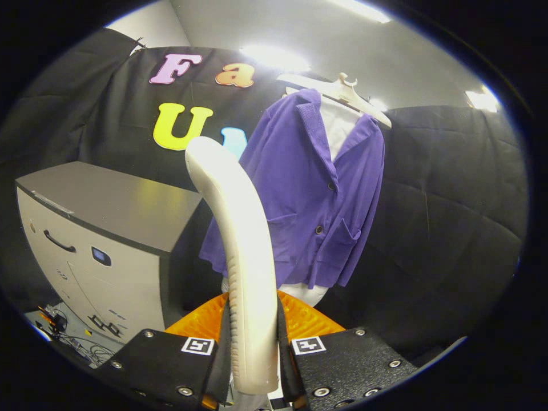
[request] Work out which of point column 175, row 110 and point column 175, row 214 is closer to the camera. Return JSON.
[reply] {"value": "point column 175, row 214"}
[request] What is the depth value of point column 217, row 240? Report lengths in centimeters. Roughly is fine. Return JSON.
[reply] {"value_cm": 45}
[request] Please compute the straight-line distance between point column 309, row 137 and point column 217, row 240. Report lengths in centimeters. Roughly is fine. Return JSON.
[reply] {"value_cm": 36}
[request] Say which is nearer to the lens: point column 353, row 196 or point column 156, row 145. Return JSON.
[reply] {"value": "point column 353, row 196"}
[request] Where along the depth axis is point column 309, row 137, counting from the camera? Report lengths in centimeters. Roughly is fine. Return JSON.
[reply] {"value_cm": 40}
